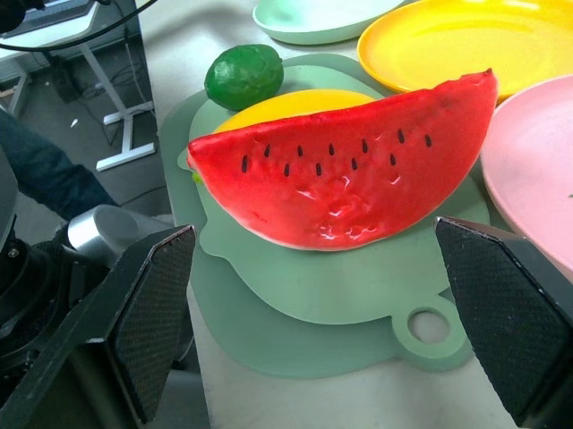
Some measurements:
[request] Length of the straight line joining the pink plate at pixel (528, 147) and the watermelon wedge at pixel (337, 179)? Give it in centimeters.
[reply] ~13.2 centimeters
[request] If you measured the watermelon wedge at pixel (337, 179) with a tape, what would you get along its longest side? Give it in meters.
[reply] Around 0.142 meters, longest side.
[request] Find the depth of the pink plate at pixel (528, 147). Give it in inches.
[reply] It's 8.6 inches away.
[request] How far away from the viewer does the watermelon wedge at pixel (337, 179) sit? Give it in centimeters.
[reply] Looks like 18.4 centimeters.
